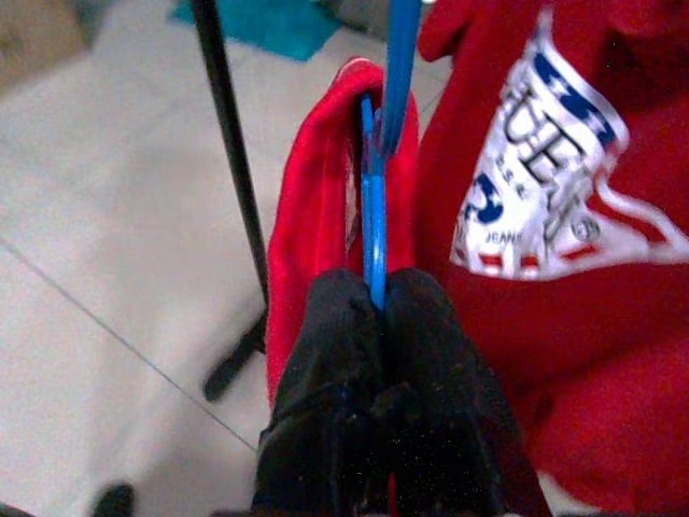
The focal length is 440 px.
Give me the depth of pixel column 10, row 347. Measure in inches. 32 inches.
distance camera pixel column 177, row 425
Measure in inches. 29 inches.
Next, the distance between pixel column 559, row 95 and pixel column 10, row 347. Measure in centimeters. 97 centimeters.
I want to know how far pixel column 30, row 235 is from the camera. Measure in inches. 37 inches.
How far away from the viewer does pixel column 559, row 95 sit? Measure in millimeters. 294 millimeters.
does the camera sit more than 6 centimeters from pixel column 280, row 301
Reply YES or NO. YES.
